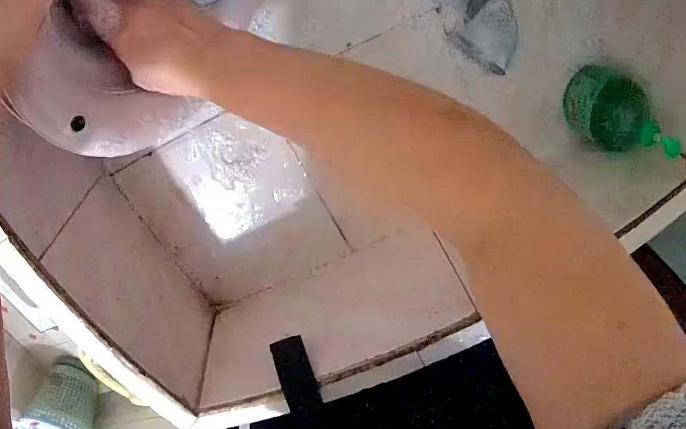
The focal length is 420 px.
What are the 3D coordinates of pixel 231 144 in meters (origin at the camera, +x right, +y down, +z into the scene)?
(-0.116, -0.072, 0.425)

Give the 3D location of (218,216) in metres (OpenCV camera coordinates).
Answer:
(-0.140, 0.004, 0.467)

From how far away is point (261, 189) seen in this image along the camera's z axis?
0.455m

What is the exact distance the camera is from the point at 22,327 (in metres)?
1.145

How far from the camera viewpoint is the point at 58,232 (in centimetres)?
32.2

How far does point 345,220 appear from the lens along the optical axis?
48.7 centimetres

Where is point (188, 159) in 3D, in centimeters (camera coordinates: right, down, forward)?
(-16.5, -5.6, 43.0)

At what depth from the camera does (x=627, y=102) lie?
375 mm

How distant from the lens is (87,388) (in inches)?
44.06

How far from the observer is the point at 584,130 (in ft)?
1.400

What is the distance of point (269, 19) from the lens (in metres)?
0.373

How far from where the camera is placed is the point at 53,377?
3.638 feet
